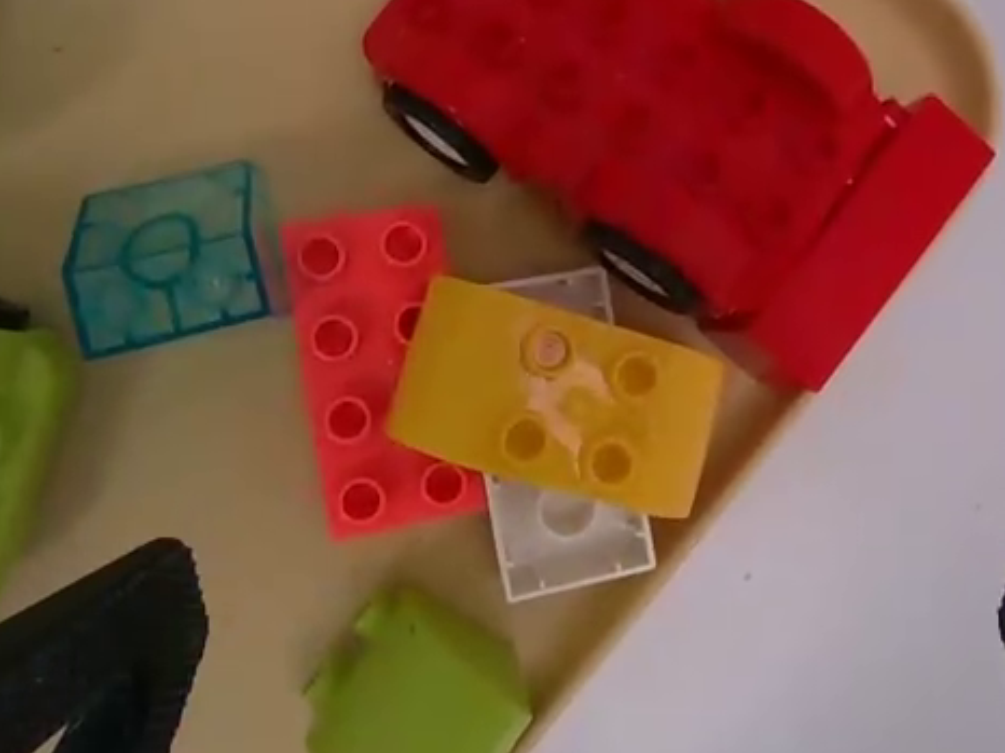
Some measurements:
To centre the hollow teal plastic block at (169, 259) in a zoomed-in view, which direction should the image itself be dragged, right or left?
right
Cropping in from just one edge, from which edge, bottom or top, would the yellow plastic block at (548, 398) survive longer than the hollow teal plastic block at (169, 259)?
top
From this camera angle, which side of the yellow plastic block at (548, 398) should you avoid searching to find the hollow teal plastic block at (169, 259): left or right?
right
